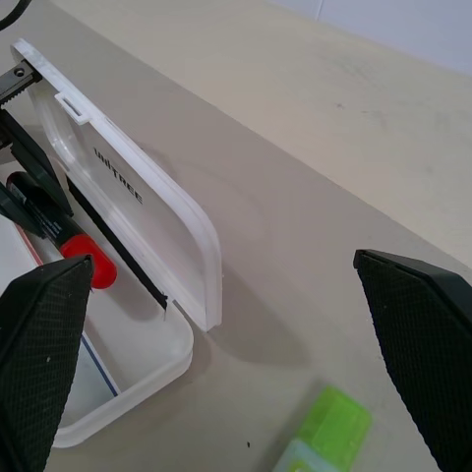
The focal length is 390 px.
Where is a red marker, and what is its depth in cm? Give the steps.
Pixel: (66, 235)
Edges: (50, 240), (71, 219)
Span in the image = sqrt((71 - 50)**2 + (240 - 219)**2) = 30 px
Actual span ~ 1.8 cm
Depth = focal length * actual span / span in the image = 390 * 1.8 / 30 = 23.4 cm
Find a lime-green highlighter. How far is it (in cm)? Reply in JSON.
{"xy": [325, 444], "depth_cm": 17.9}
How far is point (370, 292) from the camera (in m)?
0.096
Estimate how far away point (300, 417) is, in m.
0.189
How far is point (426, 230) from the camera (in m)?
0.291
